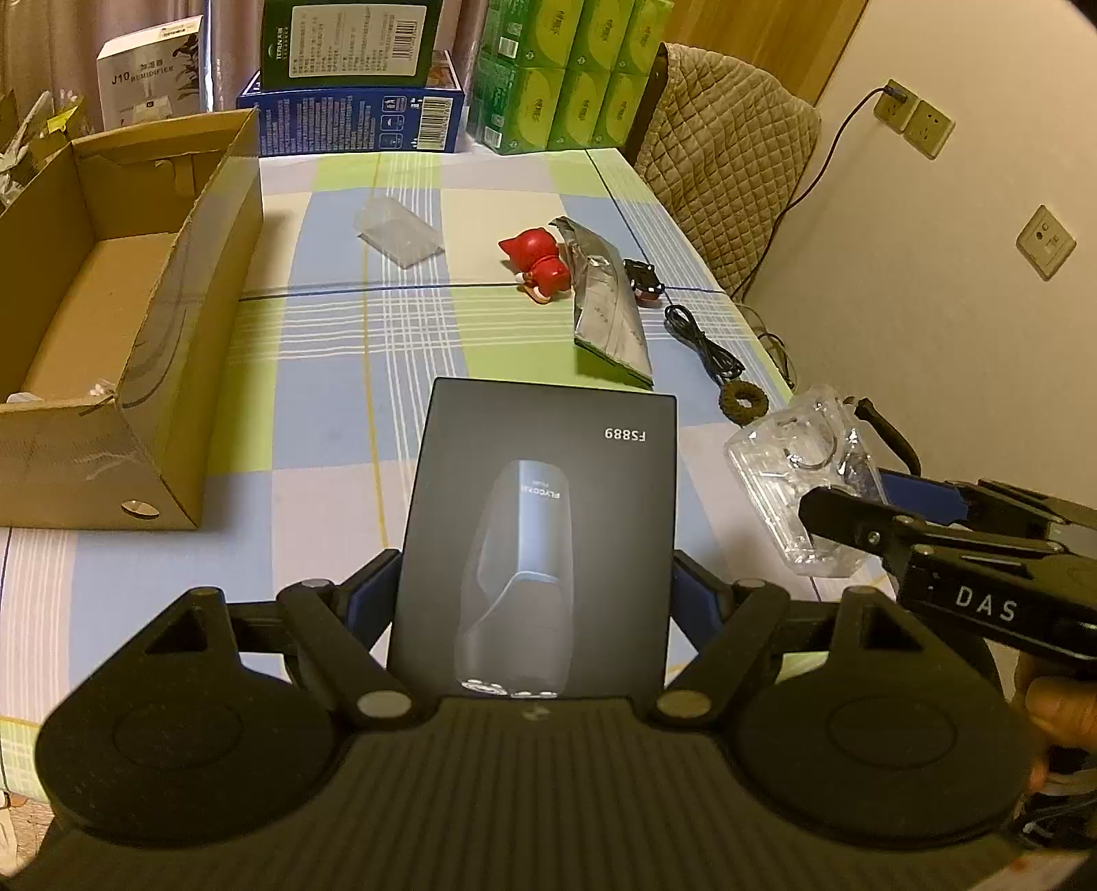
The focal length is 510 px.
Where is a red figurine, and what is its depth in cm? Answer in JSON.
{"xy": [535, 251], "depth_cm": 44.3}
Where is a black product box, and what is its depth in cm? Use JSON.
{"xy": [539, 543], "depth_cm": 13.8}
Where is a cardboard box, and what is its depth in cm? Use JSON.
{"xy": [326, 118], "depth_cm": 49.4}
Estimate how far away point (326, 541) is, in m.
0.285
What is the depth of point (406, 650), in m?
0.128
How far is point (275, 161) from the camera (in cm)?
50.6
